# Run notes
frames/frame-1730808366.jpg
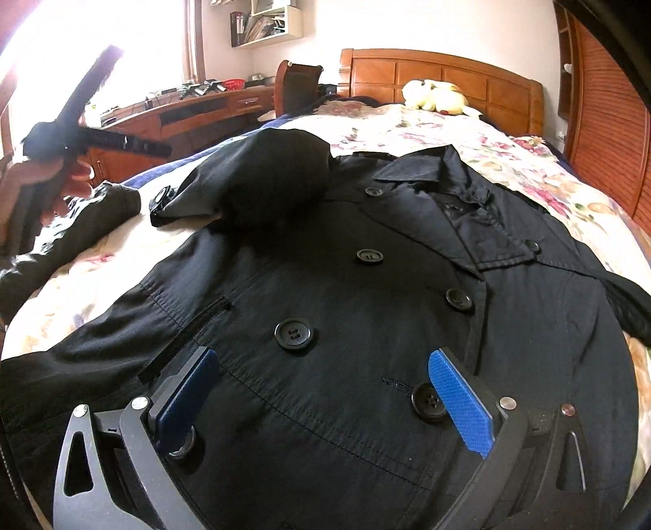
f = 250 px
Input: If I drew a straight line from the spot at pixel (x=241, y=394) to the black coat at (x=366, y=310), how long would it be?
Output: 10.7 cm
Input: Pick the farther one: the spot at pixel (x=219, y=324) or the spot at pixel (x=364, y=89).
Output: the spot at pixel (x=364, y=89)
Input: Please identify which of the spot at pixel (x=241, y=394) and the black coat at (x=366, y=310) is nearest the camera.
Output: the spot at pixel (x=241, y=394)
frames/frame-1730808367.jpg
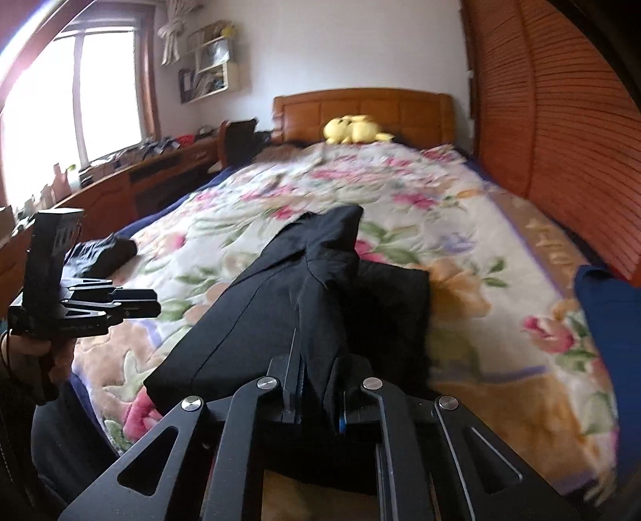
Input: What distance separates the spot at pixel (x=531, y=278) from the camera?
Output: 34.0 cm
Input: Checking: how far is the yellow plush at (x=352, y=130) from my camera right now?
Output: 152.7 cm
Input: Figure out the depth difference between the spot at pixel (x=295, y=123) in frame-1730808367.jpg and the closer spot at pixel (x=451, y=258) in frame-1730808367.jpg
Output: 137.2 cm
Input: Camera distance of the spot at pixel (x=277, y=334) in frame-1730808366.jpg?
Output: 17.0 cm
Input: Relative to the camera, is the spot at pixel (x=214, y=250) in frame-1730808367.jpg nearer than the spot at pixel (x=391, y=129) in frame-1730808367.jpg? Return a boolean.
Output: true
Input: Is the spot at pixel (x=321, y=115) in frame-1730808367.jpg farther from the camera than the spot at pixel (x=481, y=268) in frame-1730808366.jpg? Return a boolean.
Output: true
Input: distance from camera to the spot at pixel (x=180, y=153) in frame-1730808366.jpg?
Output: 115.7 cm
